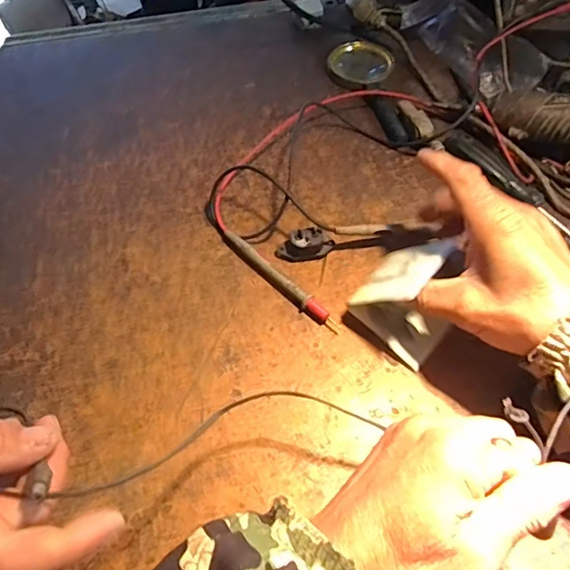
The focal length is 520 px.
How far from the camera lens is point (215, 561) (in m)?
0.239

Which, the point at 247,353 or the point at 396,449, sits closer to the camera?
the point at 396,449

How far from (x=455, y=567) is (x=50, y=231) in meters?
0.380

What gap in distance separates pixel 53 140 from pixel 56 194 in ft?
0.223

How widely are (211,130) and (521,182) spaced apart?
0.285 m

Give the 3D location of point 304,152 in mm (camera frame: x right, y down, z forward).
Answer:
(19, -125, 490)

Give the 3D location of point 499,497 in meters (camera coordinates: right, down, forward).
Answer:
(0.100, 0.099, 0.244)

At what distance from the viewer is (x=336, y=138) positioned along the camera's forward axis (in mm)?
500

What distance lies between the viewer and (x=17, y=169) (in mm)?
470

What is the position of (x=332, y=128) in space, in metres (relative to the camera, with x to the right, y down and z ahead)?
(0.046, -0.152, 0.507)

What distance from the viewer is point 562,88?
0.524m

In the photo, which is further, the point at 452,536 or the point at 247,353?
the point at 247,353

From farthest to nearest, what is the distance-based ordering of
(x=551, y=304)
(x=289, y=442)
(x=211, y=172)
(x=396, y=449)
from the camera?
1. (x=211, y=172)
2. (x=289, y=442)
3. (x=551, y=304)
4. (x=396, y=449)

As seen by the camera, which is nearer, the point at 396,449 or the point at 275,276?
the point at 396,449

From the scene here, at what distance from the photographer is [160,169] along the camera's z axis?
0.474m

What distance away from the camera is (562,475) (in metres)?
0.249

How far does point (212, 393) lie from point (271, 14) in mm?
477

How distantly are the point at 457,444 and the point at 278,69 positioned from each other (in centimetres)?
44.4

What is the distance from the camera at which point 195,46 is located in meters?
0.575

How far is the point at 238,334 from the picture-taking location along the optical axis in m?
0.389

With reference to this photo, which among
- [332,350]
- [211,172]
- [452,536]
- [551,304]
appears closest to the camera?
[452,536]

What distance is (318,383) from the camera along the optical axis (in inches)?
14.61

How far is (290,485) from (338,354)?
0.321ft
